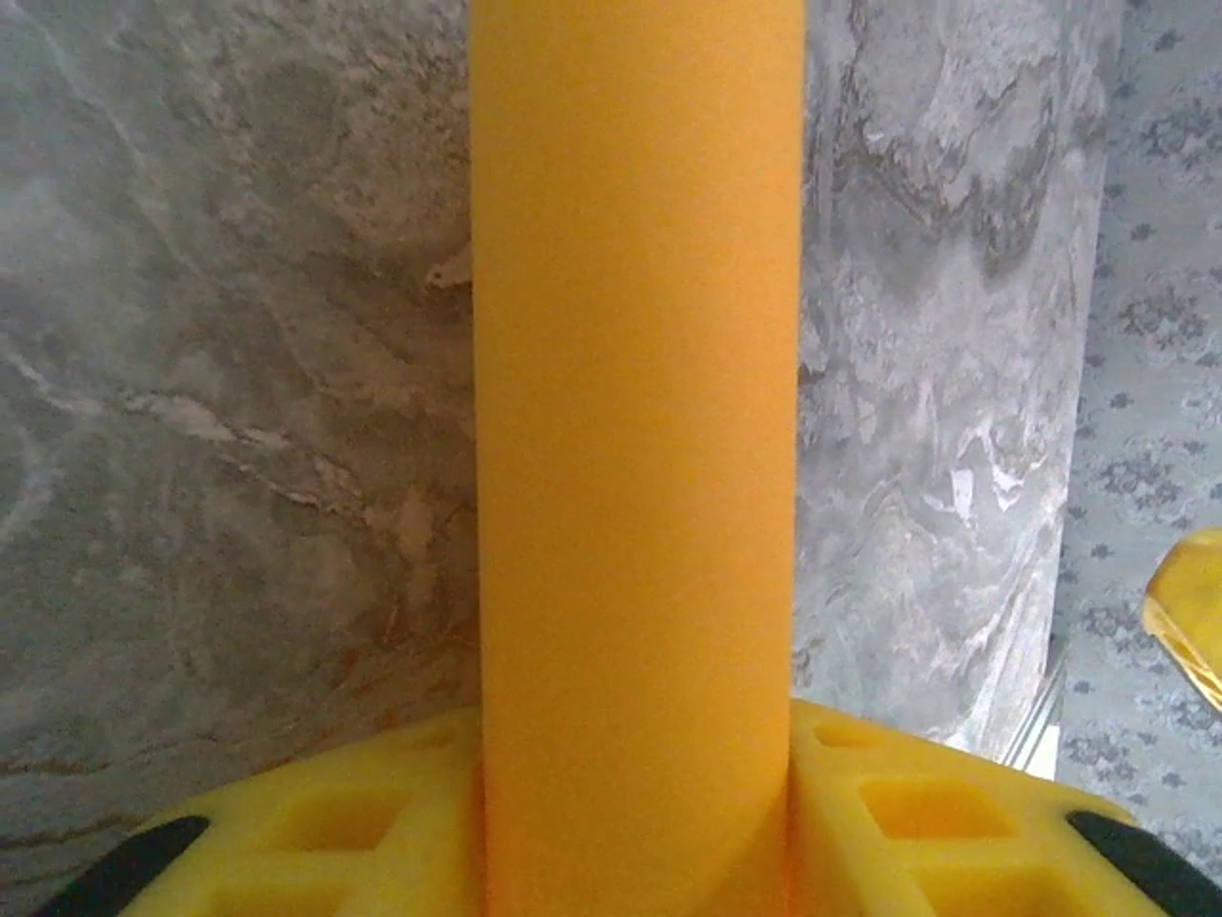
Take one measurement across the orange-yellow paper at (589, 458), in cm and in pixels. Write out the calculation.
True size ≈ 2.7 cm
Opposite edges: (478, 458), (793, 458)
Size in the image = 793 - 478 = 315 px
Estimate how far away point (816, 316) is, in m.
0.183
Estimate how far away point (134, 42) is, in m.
0.070
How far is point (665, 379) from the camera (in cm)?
5.8
